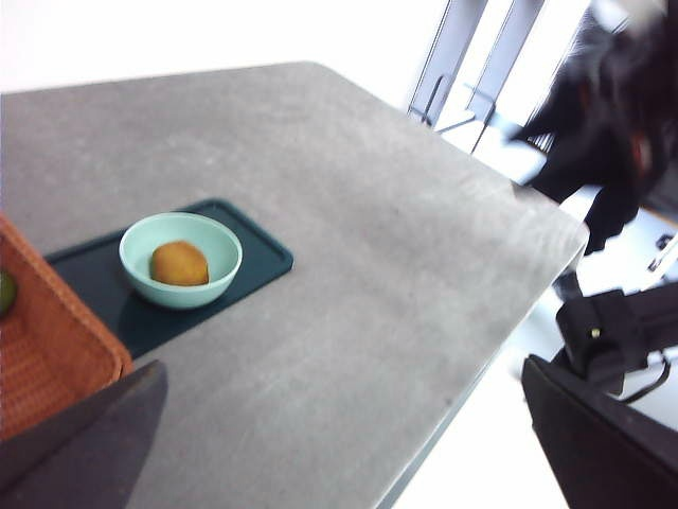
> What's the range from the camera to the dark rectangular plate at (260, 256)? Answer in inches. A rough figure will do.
It's about 24 in away.
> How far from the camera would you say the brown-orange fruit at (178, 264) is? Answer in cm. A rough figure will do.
Roughly 50 cm from the viewpoint.
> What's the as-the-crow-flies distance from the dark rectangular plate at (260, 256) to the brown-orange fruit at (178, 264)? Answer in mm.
Roughly 132 mm.
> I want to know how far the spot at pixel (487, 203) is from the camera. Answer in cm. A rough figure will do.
Somewhere near 92 cm.
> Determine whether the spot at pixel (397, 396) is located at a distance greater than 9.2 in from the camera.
yes
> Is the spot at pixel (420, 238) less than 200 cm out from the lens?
yes
